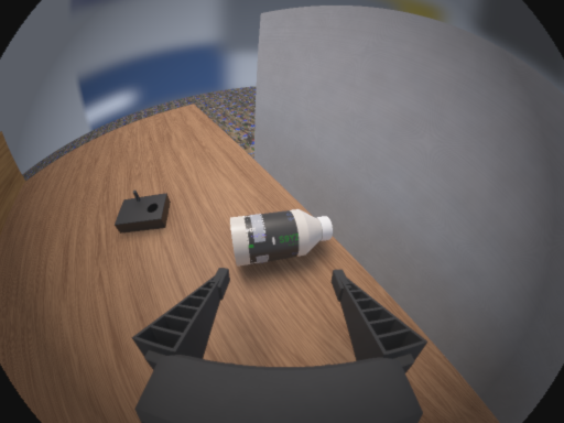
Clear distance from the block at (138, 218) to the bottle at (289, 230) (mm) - 104 millimeters
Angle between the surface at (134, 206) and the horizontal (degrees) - 1°
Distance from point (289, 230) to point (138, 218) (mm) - 214 millimeters
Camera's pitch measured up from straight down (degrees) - 43°
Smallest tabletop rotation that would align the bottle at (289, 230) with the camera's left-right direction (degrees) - 14°
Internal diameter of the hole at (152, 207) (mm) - 19 millimeters
